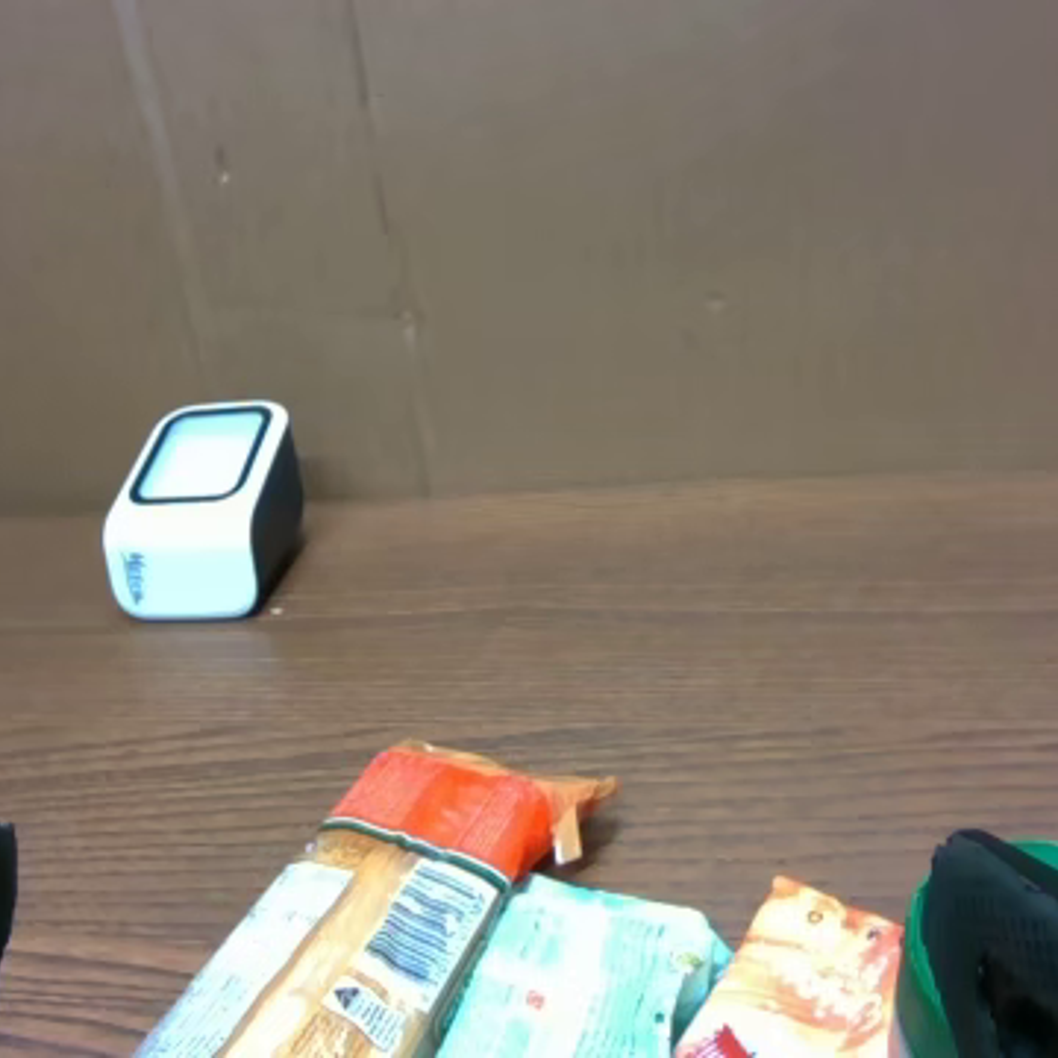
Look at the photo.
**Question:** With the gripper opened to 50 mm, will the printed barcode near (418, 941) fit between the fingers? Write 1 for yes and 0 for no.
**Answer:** 1

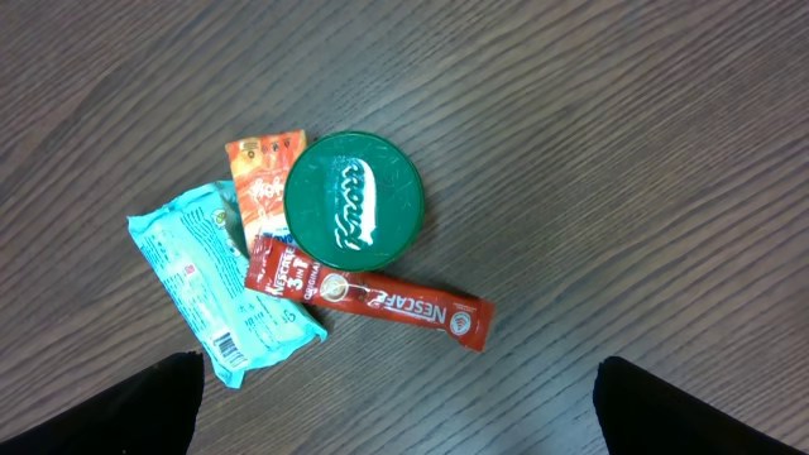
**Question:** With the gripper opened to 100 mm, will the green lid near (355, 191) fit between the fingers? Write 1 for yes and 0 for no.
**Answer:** 1

